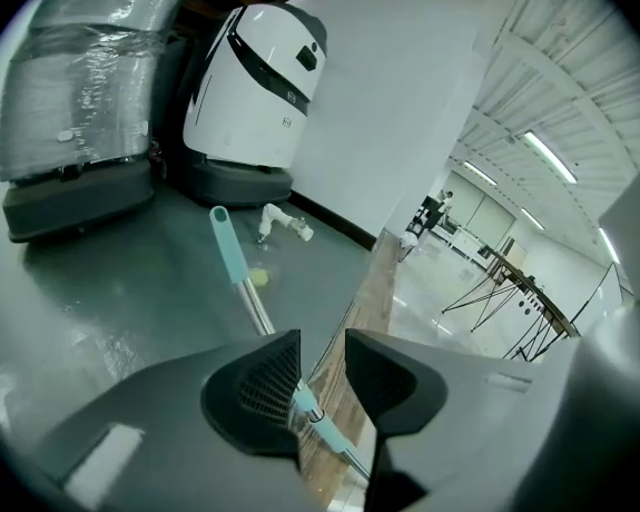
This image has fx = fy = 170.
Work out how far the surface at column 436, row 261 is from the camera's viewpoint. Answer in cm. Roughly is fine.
Approximately 289 cm.

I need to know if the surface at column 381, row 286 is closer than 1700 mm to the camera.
Yes.

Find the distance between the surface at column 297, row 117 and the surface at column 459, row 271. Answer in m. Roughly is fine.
Approximately 4.14 m.

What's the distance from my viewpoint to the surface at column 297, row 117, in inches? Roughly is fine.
Approximately 29 in.

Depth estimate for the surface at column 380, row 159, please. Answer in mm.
Approximately 841 mm.

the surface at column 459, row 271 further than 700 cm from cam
No.

